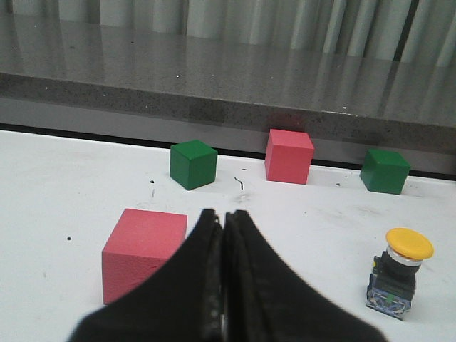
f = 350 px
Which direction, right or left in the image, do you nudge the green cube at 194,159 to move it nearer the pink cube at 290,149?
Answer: right
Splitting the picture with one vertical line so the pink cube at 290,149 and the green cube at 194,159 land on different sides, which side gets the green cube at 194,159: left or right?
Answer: left
